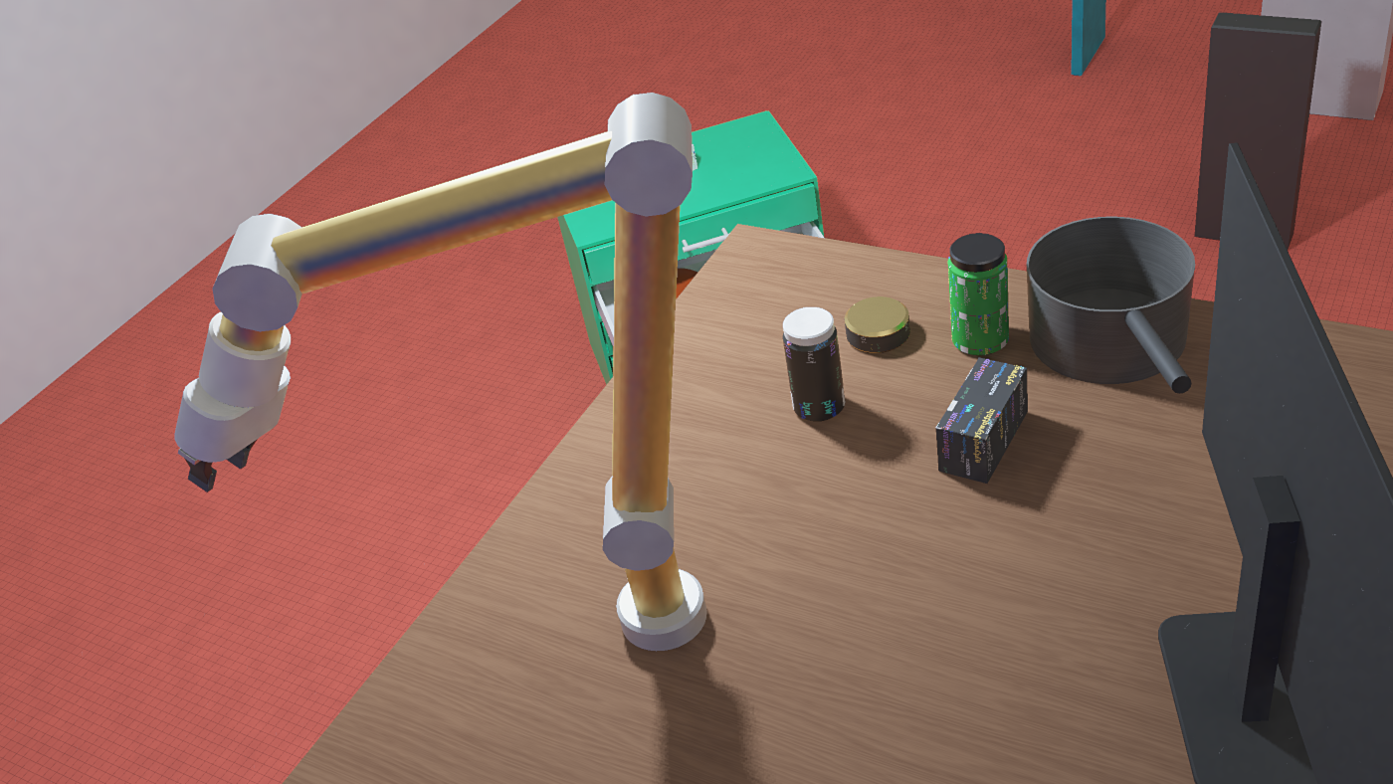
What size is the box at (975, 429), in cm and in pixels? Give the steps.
True span ~ 15.2 cm
Opposite edges: (951, 473), (1012, 365)
Span in pixels = sqrt((1012 - 951)**2 + (473 - 365)**2) = 124 px
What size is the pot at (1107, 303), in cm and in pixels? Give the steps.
True span ~ 19.0 cm
Opposite edges: (1028, 302), (1190, 306)
Span in pixels = sqrt((1190 - 1028)**2 + (306 - 302)**2) = 162 px
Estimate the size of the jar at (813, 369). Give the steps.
True span ~ 14.4 cm
Opposite edges: (806, 307), (820, 420)
Span in pixels = sqrt((820 - 806)**2 + (420 - 307)**2) = 114 px
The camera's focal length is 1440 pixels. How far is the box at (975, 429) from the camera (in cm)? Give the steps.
Distance from the camera = focal length * true span / span in pixels = 1440 * 15.2 / 124 = 176.5 cm
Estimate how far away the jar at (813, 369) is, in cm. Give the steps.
Distance from the camera = focal length * true span / span in pixels = 1440 * 14.4 / 114 = 181.9 cm
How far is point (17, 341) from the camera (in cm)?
355.2
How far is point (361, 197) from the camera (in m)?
4.140
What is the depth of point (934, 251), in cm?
350.5
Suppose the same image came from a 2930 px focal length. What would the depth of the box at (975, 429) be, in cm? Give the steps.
Distance from the camera = focal length * true span / span in pixels = 2930 * 15.2 / 124 = 359.2 cm
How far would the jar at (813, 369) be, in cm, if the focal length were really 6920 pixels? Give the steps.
Distance from the camera = focal length * true span / span in pixels = 6920 * 14.4 / 114 = 874.1 cm
